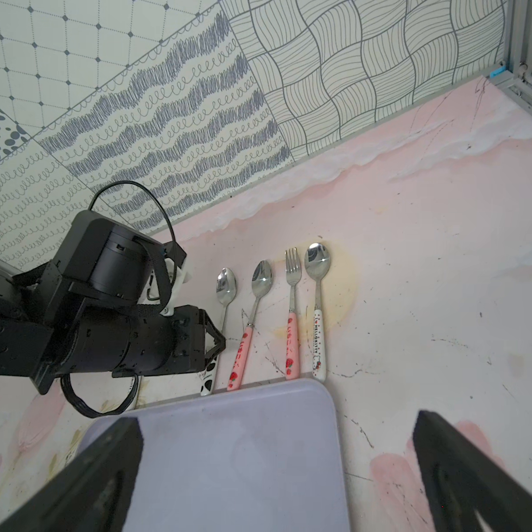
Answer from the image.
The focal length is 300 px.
<question>Give the sideways direction in the photo in which the pink-handled spoon located at [261, 284] must be moved to align with the gripper.</question>
<answer>Right.</answer>
<question>Along the image's horizontal axis, which side of the white-handled spoon located at [316, 295] do the jaws fall on?</question>
<answer>Left.</answer>
